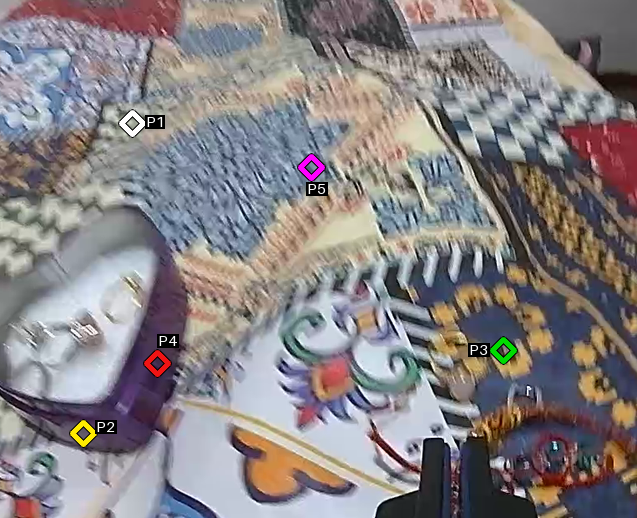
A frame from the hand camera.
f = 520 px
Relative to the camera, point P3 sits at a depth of 16 cm.
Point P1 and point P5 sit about 25 cm from each other.
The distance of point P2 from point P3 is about 16 cm.
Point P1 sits 43 cm from the camera.
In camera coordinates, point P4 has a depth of 19 cm.
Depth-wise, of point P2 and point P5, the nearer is point P2.
